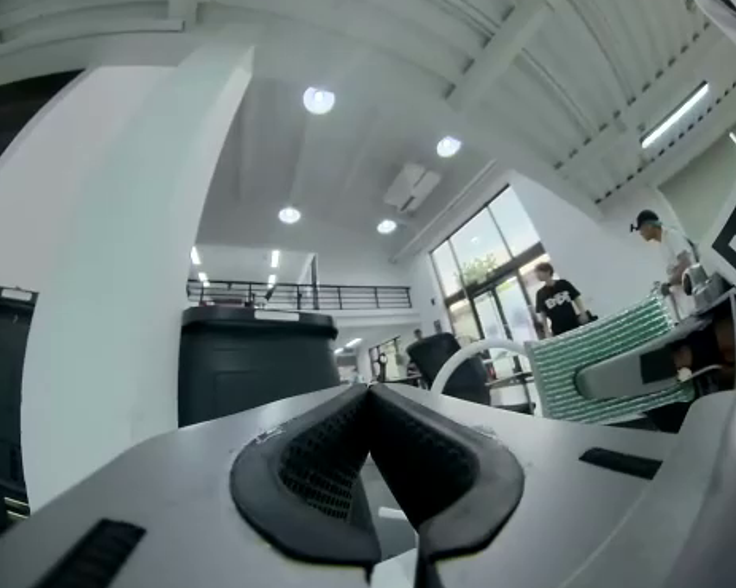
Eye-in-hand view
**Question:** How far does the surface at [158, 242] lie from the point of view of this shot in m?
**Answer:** 0.36 meters

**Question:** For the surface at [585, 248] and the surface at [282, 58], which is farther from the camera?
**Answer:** the surface at [585, 248]

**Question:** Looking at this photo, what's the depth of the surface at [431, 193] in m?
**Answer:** 4.91 meters

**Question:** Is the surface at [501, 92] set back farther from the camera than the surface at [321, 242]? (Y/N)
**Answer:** N

